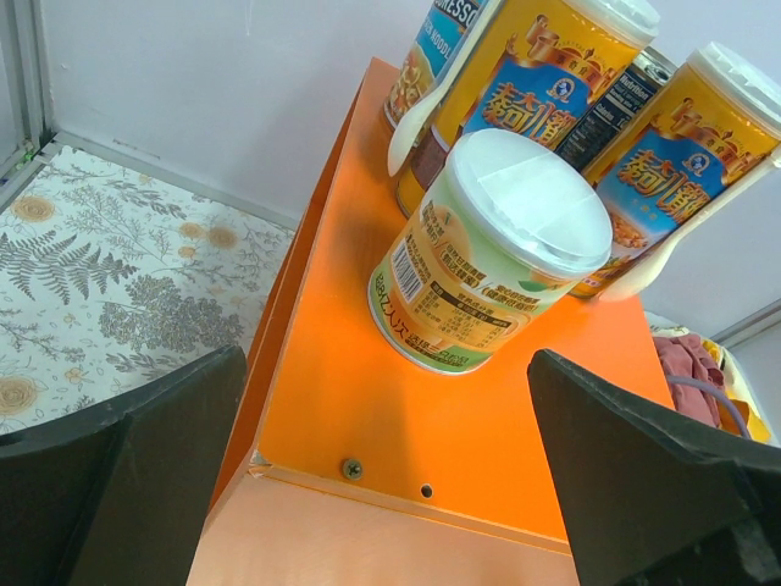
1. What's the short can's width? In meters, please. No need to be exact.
0.07 meters wide.
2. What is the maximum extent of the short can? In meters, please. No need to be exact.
I'd guess 0.11 meters.
